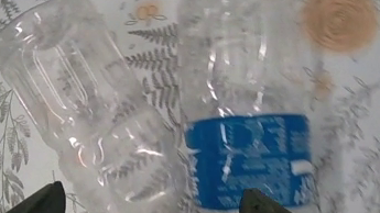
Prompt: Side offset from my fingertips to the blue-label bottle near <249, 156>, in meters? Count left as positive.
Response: -0.046

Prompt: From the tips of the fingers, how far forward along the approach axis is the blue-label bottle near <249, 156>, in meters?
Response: 0.049

